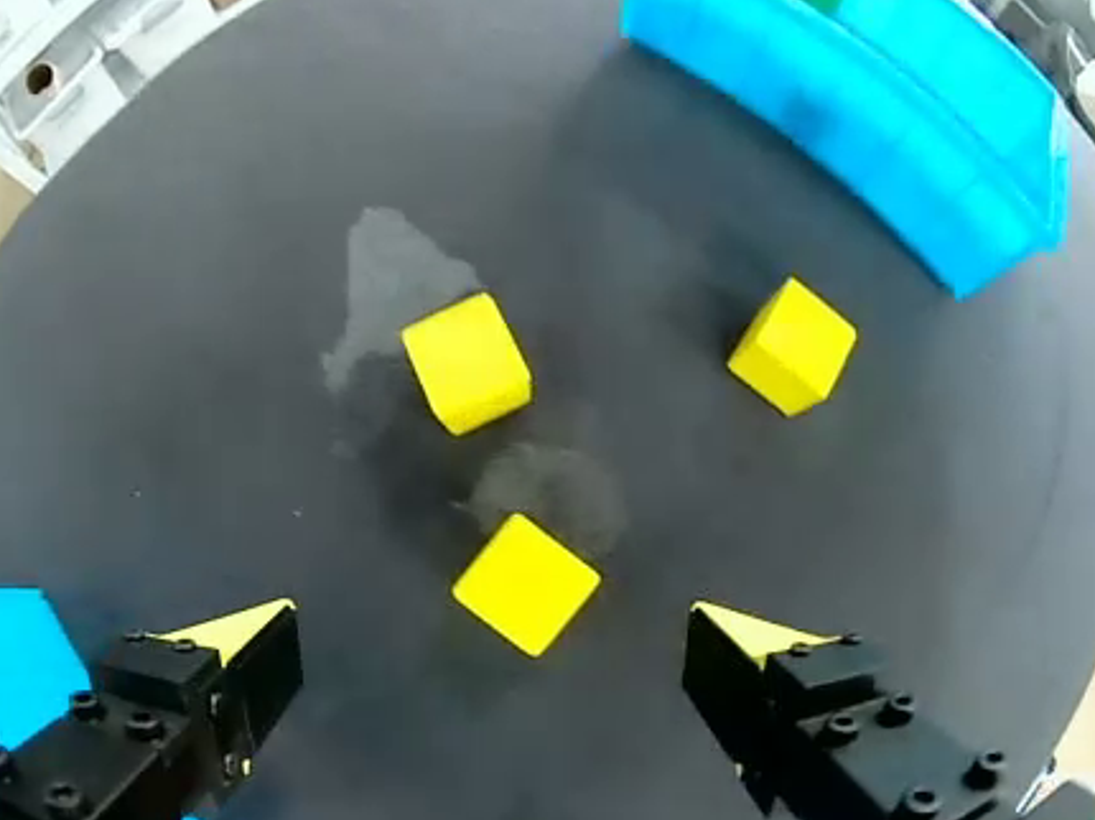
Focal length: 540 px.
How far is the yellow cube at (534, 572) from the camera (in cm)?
15.0
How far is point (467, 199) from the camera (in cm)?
20.4
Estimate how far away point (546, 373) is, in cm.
18.6
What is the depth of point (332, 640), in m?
0.170
